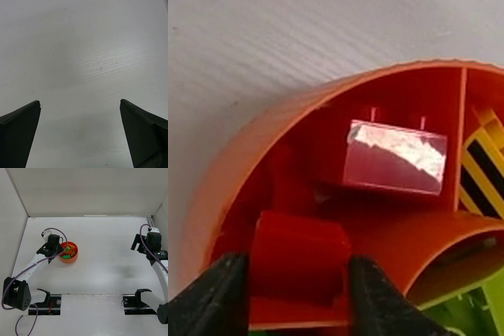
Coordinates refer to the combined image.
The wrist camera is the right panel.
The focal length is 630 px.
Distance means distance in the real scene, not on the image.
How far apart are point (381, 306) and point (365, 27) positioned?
0.18 m

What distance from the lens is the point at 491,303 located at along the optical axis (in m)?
0.16

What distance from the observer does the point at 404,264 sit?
15.5cm

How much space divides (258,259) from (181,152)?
111 millimetres

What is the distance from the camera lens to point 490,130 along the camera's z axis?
19.6 centimetres

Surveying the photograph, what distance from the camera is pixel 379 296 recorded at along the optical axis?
0.11 m

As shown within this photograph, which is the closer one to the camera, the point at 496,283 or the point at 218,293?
the point at 218,293

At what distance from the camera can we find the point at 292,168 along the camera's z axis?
0.655ft

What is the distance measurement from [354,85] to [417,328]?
95 mm

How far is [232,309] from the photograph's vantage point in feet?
0.42

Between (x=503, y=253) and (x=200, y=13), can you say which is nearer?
(x=503, y=253)

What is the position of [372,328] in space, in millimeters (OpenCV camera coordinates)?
(6, 26, 102)

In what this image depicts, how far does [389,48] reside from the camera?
272 mm

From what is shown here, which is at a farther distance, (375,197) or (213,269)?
(375,197)

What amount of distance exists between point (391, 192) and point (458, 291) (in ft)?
0.11

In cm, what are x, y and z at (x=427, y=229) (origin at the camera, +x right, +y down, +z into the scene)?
(2.4, 1.6, 16.3)

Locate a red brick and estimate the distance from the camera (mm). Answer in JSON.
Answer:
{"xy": [301, 253], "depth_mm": 147}

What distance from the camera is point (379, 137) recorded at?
0.17 meters
